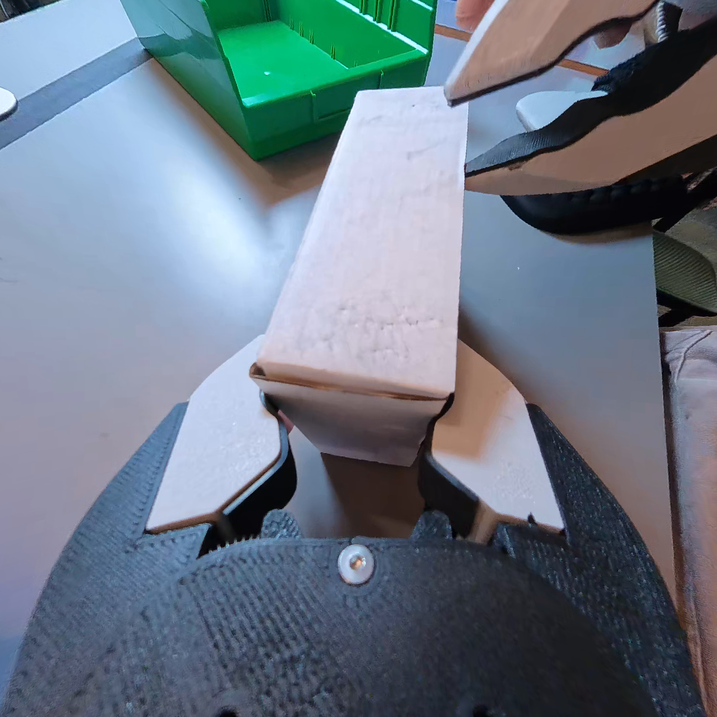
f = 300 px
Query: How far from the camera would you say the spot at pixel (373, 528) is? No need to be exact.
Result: About 0.16 m.
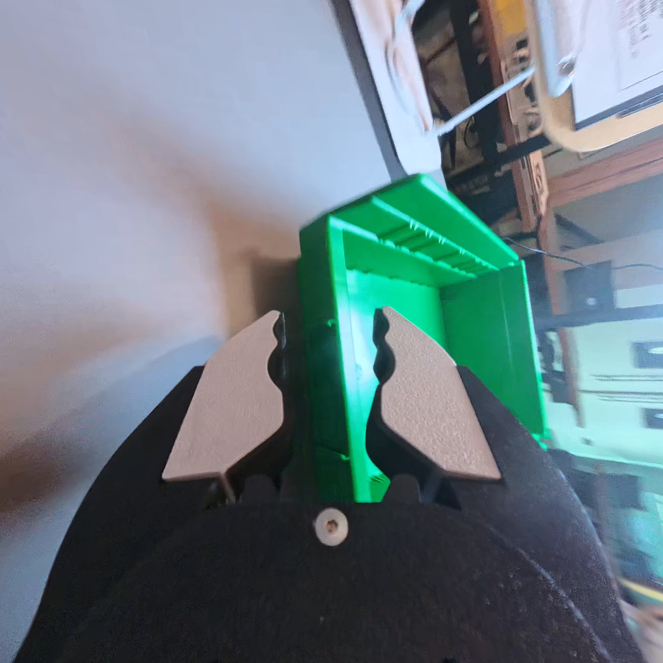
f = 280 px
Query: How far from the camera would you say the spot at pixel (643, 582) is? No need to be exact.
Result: About 2.90 m.
